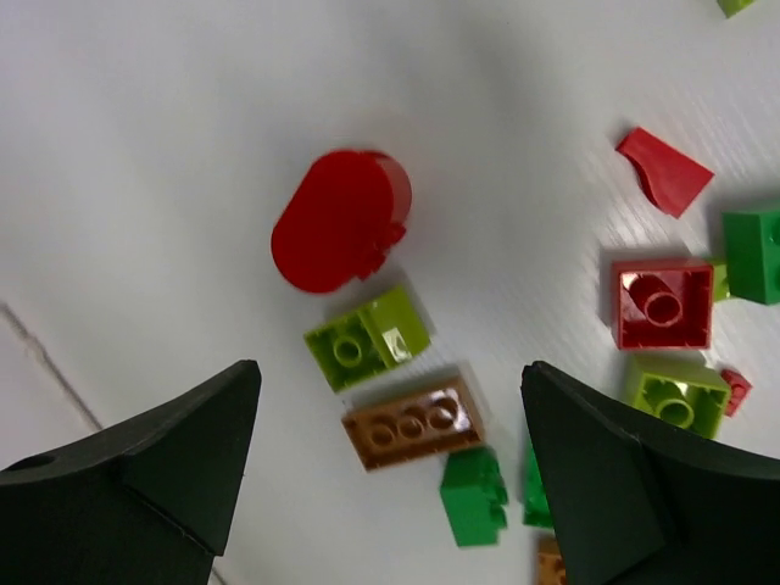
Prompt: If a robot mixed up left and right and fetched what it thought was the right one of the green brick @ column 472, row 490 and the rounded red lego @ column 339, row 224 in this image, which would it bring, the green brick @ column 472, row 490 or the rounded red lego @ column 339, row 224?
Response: the rounded red lego

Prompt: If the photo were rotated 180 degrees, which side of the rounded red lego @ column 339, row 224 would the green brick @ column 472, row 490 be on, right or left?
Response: left

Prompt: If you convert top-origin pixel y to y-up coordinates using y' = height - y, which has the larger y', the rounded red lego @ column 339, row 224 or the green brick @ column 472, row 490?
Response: the rounded red lego

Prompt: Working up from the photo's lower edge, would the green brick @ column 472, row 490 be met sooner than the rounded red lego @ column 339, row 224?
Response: yes

